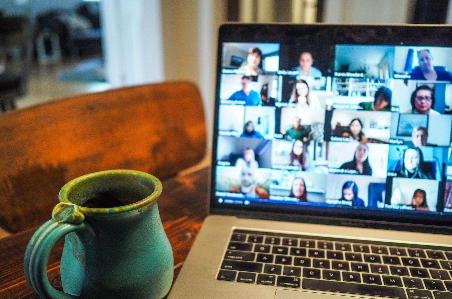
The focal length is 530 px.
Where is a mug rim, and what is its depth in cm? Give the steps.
Location: (115, 209)
Endpoints: (58, 193), (161, 189)
Size in the image = √((161 - 58)² + (193 - 189)²) = 103 px
True size ≈ 8.5 cm
Distance = focal length · true size / size in the image = 530 · 8.5 / 103 = 43.7 cm
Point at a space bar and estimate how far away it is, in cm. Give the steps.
Location: (354, 288)
Endpoints: (303, 283), (404, 293)
Size in the image = √((404 - 303)² + (293 - 283)²) = 101 px
True size ≈ 9.2 cm
Distance = focal length · true size / size in the image = 530 · 9.2 / 101 = 48.3 cm
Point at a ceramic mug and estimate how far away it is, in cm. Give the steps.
Location: (105, 240)
Endpoints: (28, 282), (157, 210)
Size in the image = √((157 - 28)² + (282 - 210)²) = 148 px
True size ≈ 12.0 cm
Distance = focal length · true size / size in the image = 530 · 12.0 / 148 = 43.0 cm
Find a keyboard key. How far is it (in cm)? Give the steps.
Location: (241, 266)
Endpoints: (221, 264), (262, 267)
Size in the image = √((262 - 221)² + (267 - 264)²) = 41 px
True size ≈ 3.9 cm
Distance = focal length · true size / size in the image = 530 · 3.9 / 41 = 50.4 cm
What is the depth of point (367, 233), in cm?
56.2
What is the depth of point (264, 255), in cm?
52.2
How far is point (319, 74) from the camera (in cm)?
57.5
